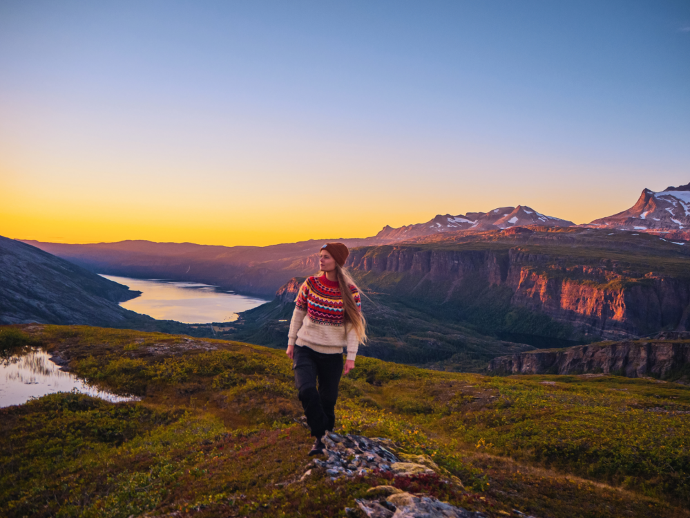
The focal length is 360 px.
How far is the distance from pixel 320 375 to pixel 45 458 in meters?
10.5

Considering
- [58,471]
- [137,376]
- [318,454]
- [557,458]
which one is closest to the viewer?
[318,454]

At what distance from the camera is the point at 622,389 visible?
47.2 metres

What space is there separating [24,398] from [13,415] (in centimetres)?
275

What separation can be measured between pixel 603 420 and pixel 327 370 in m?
16.6

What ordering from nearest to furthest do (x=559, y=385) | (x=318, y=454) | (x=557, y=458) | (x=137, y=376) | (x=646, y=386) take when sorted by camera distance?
(x=318, y=454)
(x=557, y=458)
(x=137, y=376)
(x=559, y=385)
(x=646, y=386)

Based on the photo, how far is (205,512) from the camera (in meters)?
7.07

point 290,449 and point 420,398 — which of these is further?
point 420,398

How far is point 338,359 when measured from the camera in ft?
30.9

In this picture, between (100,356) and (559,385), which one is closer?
(100,356)

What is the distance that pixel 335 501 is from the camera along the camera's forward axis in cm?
692

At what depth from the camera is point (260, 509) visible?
6.95 m

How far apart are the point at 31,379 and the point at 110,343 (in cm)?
959

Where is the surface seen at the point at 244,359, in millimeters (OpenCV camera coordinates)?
(-7637, 7824, 27171)

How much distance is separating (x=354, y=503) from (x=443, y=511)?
161cm

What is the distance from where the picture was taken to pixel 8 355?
2363 cm

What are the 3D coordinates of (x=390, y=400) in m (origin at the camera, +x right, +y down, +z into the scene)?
(3.18, 9.91, 24.63)

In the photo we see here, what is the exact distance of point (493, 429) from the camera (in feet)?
57.5

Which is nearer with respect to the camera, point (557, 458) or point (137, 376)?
point (557, 458)

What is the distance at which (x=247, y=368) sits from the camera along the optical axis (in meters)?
25.3

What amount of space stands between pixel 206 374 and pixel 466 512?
825 inches

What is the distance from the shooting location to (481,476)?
9.51 m

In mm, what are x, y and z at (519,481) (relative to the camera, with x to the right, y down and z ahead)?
(4804, 6158, 9716)
